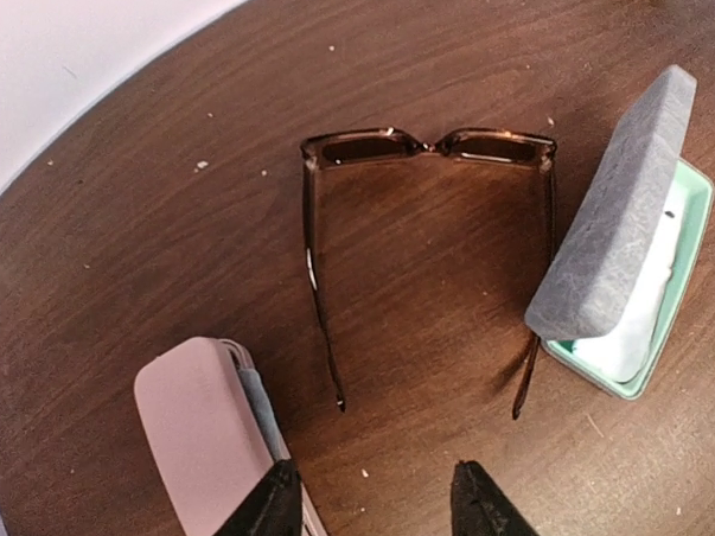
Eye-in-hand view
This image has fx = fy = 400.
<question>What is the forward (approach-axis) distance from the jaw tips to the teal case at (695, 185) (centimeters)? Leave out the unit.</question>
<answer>15</answer>
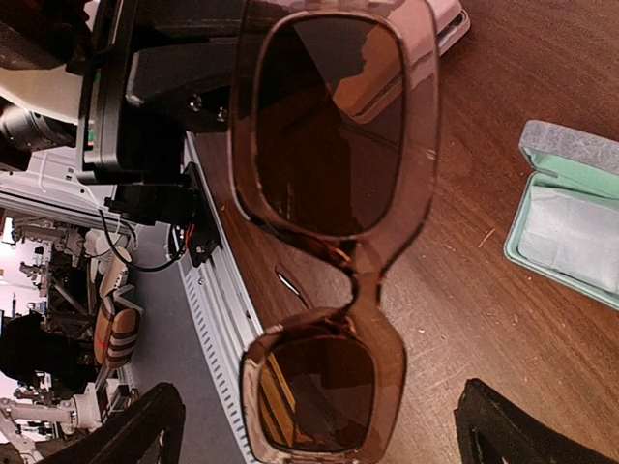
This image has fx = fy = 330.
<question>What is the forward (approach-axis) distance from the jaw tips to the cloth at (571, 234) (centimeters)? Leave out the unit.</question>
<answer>10</answer>
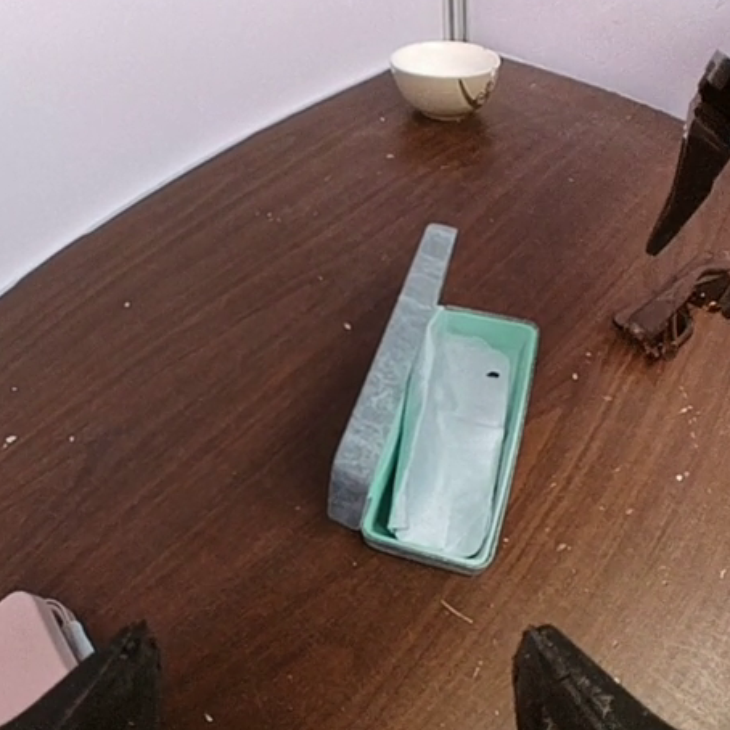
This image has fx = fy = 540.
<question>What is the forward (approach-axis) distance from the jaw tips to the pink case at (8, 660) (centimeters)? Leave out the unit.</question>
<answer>7</answer>
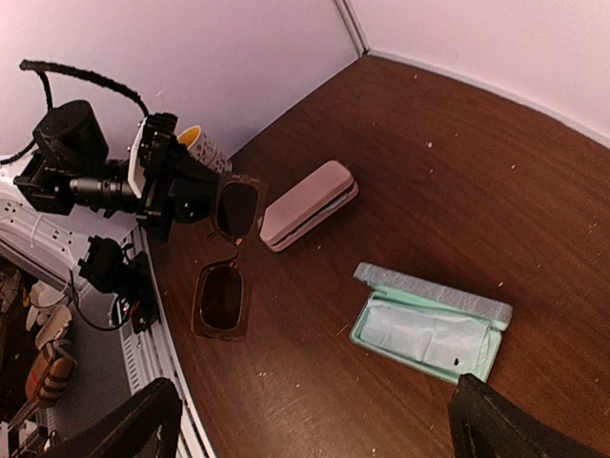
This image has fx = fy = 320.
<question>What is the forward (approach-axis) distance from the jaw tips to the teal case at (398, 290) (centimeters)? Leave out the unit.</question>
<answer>18</answer>
